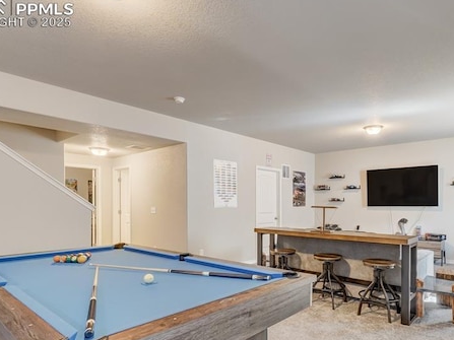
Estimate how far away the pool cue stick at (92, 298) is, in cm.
111.9
